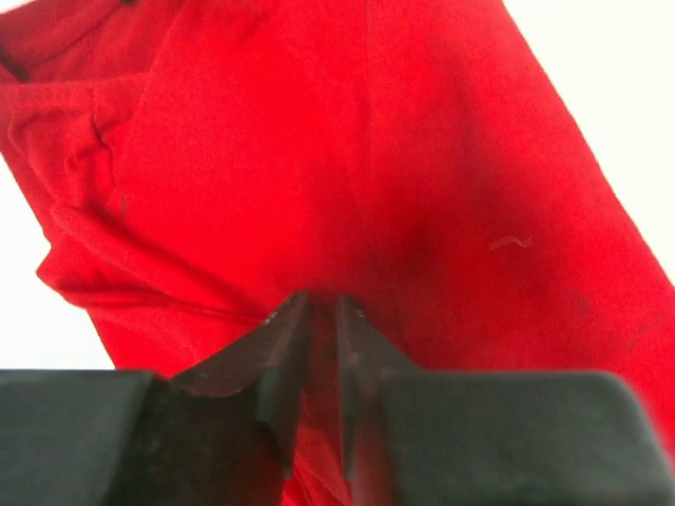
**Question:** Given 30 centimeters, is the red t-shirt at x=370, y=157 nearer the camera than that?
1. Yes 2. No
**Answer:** 1

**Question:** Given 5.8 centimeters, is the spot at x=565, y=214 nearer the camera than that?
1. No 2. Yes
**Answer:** 1

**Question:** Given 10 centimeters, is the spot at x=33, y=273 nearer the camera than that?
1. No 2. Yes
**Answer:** 1

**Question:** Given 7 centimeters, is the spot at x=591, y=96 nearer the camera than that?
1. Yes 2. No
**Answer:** 2

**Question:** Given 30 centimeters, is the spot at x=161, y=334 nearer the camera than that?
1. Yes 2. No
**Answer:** 1

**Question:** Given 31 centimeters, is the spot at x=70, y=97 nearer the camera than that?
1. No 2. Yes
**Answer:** 2

